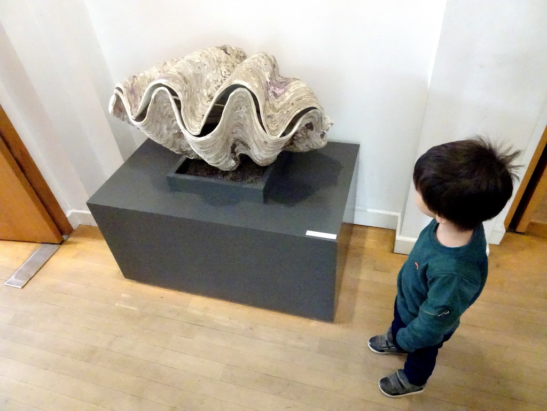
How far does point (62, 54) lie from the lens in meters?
1.29

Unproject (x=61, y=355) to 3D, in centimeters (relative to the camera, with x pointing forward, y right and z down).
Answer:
(131, -76, 54)

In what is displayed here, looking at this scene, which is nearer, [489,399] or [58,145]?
[489,399]

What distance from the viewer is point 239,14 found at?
1242mm

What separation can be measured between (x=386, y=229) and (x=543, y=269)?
0.61 meters

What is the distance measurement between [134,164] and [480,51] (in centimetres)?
120

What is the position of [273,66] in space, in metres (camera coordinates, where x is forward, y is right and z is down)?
(1.15, 0.00, -0.44)

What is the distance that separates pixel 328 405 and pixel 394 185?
863mm

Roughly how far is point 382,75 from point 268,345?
3.32ft

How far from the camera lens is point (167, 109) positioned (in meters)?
1.06

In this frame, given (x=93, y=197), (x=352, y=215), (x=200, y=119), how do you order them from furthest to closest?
1. (x=352, y=215)
2. (x=93, y=197)
3. (x=200, y=119)

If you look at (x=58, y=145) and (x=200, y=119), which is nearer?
(x=200, y=119)

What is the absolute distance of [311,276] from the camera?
3.83 feet

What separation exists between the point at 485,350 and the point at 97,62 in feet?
5.74

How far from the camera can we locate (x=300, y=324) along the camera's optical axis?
133 cm

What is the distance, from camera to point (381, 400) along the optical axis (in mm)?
1122

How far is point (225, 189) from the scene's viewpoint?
47.0 inches

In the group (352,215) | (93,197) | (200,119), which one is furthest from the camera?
(352,215)

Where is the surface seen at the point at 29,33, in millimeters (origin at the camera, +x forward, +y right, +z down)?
(1229, -824, -577)

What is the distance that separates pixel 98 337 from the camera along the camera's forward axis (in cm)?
135

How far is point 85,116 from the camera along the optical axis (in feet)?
4.78

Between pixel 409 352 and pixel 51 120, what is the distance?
59.9 inches
